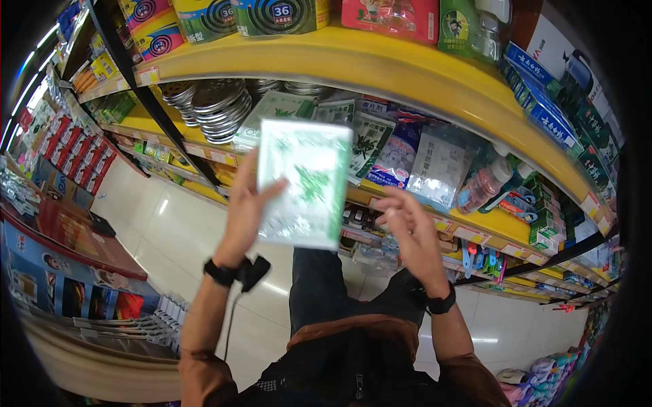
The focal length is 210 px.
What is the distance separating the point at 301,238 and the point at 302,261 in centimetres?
28.1

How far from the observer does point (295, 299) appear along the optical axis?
1.672ft

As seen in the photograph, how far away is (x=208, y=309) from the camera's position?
10.08 inches

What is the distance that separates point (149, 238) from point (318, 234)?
150.7cm

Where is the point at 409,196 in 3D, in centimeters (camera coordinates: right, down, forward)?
(14.0, -0.5, 28.5)

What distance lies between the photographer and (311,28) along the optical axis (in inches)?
7.78

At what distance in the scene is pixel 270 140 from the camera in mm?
284

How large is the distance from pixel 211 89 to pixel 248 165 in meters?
0.287

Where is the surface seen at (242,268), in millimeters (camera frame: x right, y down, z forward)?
(-112, 107, 299)

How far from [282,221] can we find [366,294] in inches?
33.31

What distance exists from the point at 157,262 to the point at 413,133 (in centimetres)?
153.2

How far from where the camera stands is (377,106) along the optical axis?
0.438 meters

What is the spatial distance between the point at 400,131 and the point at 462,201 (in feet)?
0.655

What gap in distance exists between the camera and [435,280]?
23.8 cm

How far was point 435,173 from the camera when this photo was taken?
375 millimetres

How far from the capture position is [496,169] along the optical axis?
0.247 m

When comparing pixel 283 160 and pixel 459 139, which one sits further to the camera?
pixel 459 139

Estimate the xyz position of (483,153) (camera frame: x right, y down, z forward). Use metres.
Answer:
(0.345, -0.094, 0.313)

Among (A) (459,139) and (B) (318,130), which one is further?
(A) (459,139)

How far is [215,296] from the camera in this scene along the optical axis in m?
0.267
